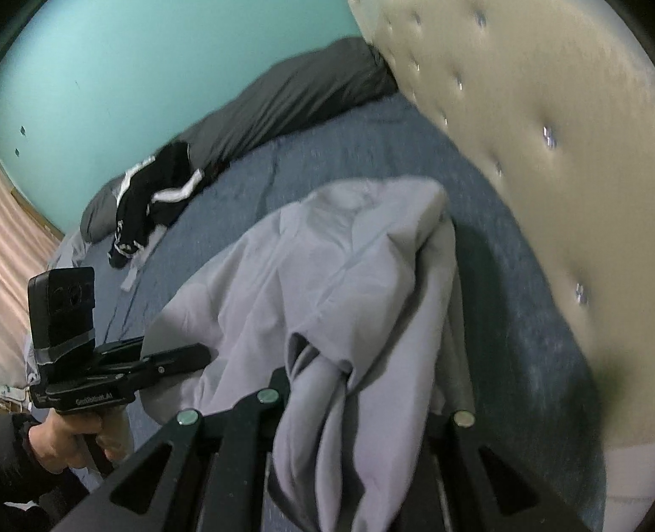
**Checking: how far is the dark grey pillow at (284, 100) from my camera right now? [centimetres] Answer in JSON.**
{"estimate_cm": 69.2}

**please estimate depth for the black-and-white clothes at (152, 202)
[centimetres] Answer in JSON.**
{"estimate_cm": 78.1}

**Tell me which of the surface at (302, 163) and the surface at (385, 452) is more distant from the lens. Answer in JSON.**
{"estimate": "surface at (302, 163)"}

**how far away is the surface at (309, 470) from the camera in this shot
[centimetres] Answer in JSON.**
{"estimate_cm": 6.2}

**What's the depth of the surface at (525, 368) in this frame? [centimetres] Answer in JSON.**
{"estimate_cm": 16.5}

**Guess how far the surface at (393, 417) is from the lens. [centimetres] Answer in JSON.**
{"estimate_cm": 7.0}

